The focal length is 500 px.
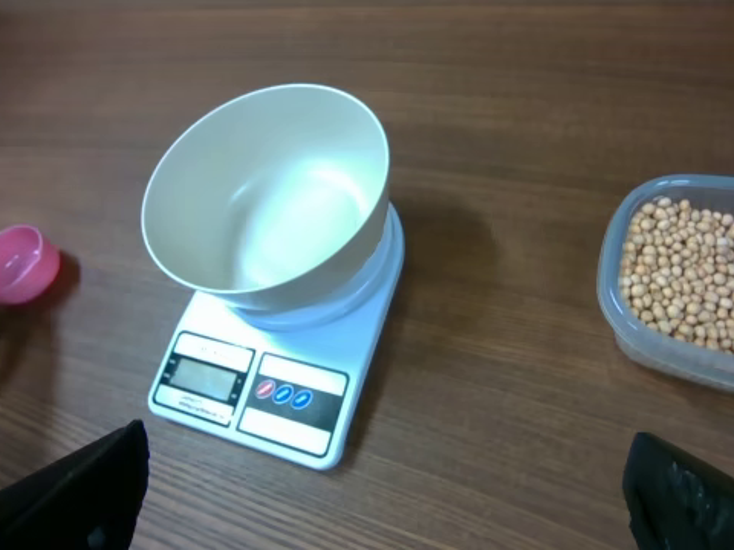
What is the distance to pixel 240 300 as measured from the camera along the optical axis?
0.296m

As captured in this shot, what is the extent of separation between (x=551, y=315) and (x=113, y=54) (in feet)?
2.091

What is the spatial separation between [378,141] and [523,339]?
0.163 metres

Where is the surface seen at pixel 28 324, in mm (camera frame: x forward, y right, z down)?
(449, -300, 44)

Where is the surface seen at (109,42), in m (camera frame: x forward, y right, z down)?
(0.671, -0.344, -0.312)

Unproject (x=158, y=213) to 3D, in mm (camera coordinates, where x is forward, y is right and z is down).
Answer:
(338, -140, -42)

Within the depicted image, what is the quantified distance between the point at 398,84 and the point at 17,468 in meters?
0.457

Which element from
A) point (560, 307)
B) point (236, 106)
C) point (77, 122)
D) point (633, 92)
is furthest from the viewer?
point (77, 122)

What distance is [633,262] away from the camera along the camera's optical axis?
0.267m

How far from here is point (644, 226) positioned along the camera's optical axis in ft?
0.904

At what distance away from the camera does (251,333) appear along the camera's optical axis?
358 millimetres

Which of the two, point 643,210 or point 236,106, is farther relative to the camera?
point 236,106

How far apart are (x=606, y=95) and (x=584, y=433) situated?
0.291 m

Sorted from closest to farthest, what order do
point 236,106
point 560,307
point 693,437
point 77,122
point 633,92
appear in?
point 693,437
point 560,307
point 236,106
point 633,92
point 77,122

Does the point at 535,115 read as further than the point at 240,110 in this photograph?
Yes

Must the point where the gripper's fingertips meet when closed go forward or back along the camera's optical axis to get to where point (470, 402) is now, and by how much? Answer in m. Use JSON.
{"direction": "forward", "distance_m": 0.224}

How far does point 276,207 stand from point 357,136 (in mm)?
88

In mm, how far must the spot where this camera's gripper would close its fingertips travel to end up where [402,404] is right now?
241

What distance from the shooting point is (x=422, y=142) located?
1.452 ft

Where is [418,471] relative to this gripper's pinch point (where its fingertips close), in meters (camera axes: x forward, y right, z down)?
(0.212, 0.028, 0.087)

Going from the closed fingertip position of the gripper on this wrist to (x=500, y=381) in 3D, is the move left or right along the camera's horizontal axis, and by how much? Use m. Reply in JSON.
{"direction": "right", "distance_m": 0.084}

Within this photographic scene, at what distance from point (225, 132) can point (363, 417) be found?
0.746ft

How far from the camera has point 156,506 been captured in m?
0.337

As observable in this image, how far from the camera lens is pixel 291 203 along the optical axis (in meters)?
0.385

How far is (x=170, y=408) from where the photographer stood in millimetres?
353

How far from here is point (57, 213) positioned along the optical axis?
0.516 meters

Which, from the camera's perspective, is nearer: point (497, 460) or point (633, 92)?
point (497, 460)
